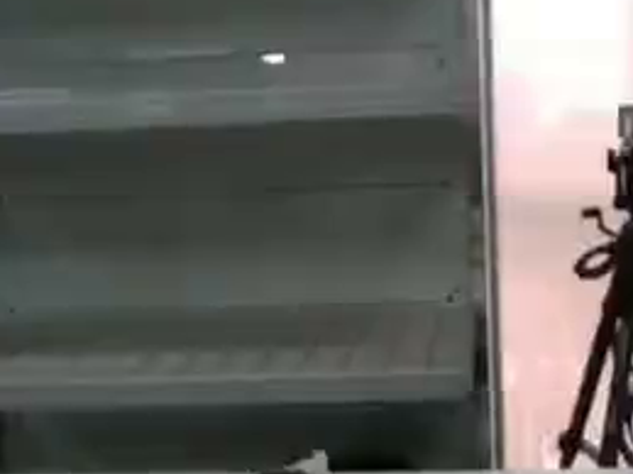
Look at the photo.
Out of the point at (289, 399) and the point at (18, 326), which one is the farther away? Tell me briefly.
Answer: The point at (18, 326) is deeper.
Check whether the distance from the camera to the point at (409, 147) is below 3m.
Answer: yes
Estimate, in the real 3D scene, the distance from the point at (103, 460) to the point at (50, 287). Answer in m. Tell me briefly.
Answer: 0.32m
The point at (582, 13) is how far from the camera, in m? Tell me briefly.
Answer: The camera is 1.38m from the point at (582, 13).
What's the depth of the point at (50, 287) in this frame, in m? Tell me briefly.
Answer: 1.54m from the camera.
